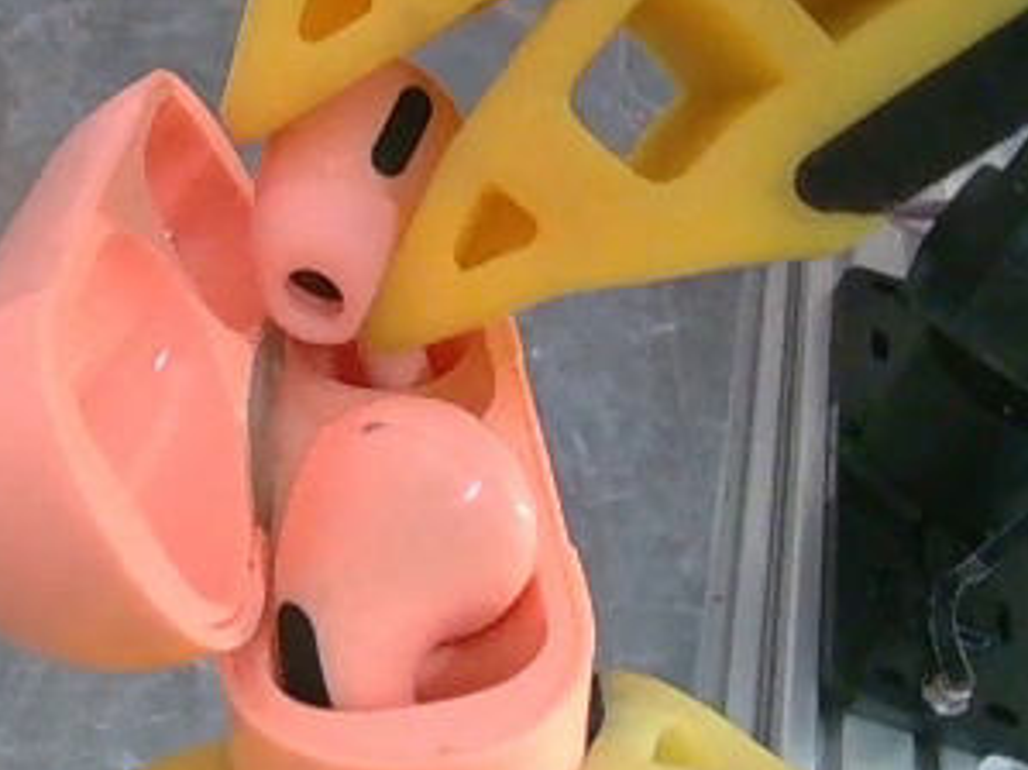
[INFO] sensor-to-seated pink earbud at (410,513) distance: 74mm
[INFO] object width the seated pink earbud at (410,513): 14mm
